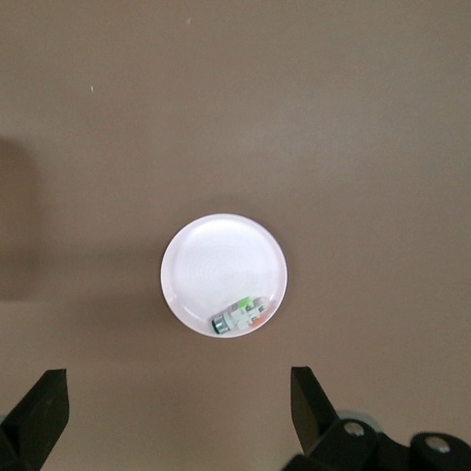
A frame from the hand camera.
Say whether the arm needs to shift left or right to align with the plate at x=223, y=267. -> Right
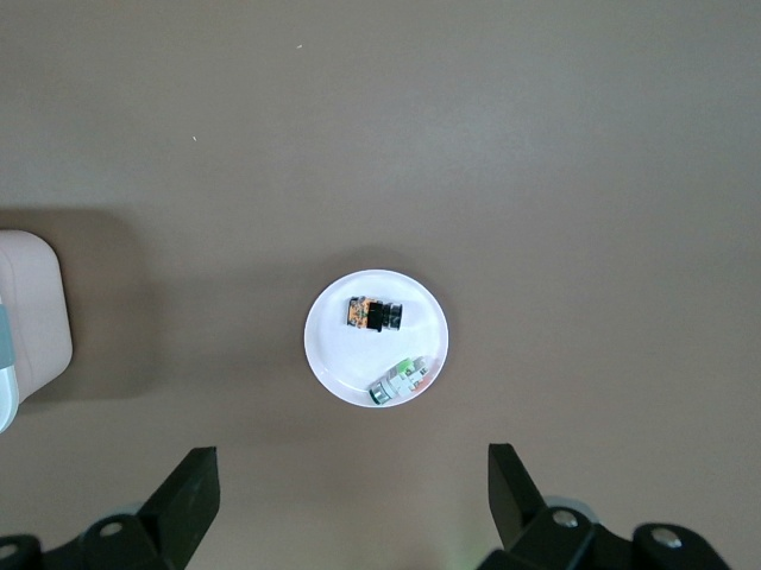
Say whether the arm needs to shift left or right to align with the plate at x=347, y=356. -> Left
